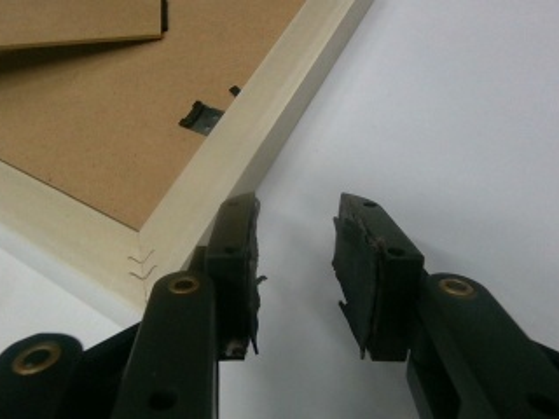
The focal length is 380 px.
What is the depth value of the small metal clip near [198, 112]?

Approx. 6.4 inches.

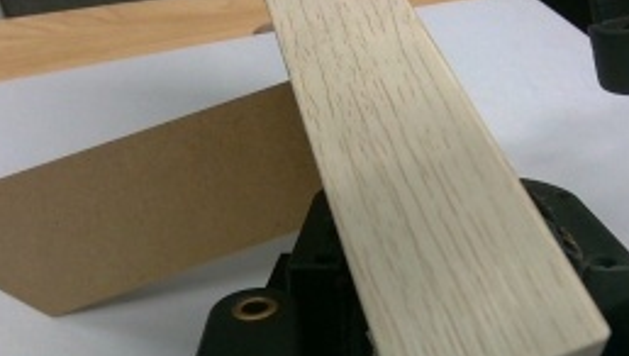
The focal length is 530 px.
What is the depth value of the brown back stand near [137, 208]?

Approx. 8.6 inches.

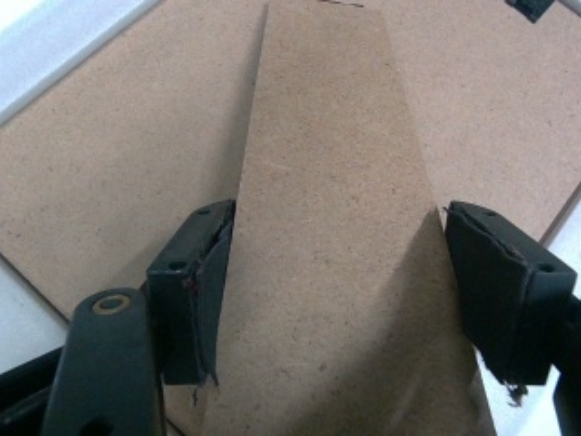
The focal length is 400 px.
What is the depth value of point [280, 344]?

Approx. 3.1 inches.

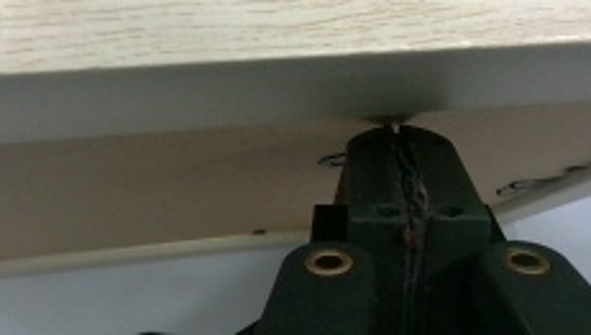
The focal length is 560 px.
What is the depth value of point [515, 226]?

Approx. 10.2 inches.

